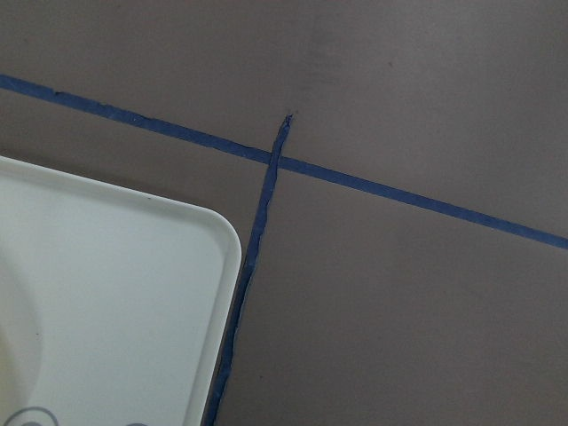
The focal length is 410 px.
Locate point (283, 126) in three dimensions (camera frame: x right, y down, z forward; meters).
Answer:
(-0.001, -0.071, 0.330)

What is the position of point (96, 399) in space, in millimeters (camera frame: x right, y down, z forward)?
(-128, 126, 281)

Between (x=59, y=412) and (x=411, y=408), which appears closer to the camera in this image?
(x=59, y=412)

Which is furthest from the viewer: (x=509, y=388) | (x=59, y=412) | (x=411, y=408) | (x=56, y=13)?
(x=509, y=388)

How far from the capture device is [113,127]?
11.88 inches

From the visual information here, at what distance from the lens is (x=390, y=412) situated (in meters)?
0.330

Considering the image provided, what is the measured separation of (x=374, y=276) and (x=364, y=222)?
0.045m

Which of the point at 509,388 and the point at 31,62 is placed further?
the point at 509,388

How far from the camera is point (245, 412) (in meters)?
0.305

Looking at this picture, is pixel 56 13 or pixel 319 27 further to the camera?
pixel 319 27

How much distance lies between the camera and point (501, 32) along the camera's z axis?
0.386 m

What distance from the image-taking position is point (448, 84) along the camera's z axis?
368 mm

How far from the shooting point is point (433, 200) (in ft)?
1.163

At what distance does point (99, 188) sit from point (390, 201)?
0.737ft

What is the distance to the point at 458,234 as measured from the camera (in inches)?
14.05

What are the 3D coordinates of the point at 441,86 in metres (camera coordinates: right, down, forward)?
(0.139, -0.114, 0.366)

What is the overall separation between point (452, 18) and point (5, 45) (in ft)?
1.198

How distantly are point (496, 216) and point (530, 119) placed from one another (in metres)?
0.101

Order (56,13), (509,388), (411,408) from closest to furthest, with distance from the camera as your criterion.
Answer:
(56,13)
(411,408)
(509,388)

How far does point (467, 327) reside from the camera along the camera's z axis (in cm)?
35.1

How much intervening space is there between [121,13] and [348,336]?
304 mm

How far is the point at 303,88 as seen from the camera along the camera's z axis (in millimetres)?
337

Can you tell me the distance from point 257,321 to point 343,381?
84 mm
